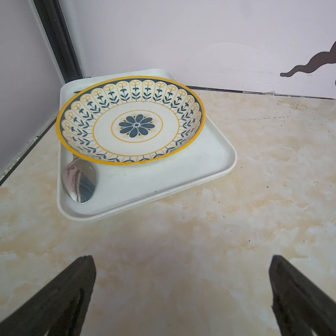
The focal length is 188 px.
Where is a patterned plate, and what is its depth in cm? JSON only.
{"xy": [131, 122], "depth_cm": 28.9}
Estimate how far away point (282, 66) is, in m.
0.393
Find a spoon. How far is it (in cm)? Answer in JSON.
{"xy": [80, 181], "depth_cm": 21.8}
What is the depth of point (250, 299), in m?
0.155
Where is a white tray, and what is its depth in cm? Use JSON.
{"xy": [168, 174], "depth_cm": 23.4}
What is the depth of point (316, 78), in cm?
40.0
